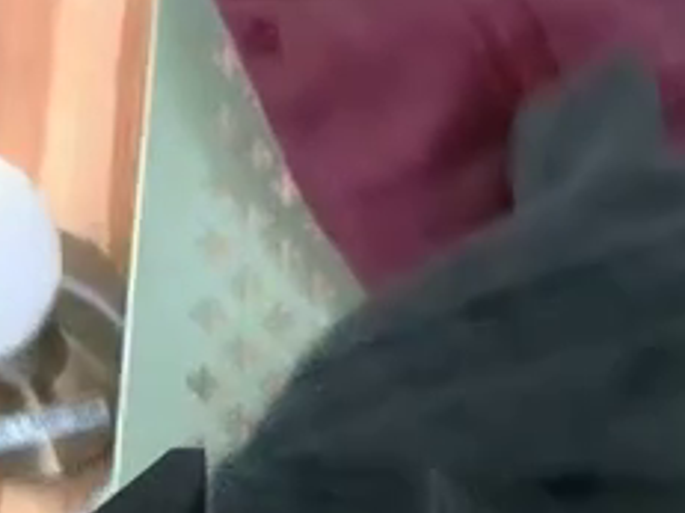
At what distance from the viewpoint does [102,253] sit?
351 mm

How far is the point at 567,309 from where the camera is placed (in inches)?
6.11

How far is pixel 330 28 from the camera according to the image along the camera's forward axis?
216mm

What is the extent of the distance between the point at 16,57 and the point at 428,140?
0.236m

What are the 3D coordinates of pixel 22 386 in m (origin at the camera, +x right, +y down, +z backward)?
(-0.112, 0.046, -0.324)

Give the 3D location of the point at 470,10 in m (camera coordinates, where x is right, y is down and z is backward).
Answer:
(0.026, -0.051, -0.211)

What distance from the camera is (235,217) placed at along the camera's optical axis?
0.226 meters

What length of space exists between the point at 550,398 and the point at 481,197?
0.242 feet

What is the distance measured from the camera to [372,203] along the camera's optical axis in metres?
0.220

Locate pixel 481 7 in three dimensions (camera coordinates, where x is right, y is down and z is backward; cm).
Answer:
(2.8, -5.1, -21.0)

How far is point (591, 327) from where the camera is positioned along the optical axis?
0.512ft

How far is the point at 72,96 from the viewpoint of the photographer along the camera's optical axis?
1.267 ft

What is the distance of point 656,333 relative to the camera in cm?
15.9

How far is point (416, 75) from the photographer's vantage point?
21.4cm

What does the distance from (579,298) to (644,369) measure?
0.016 meters
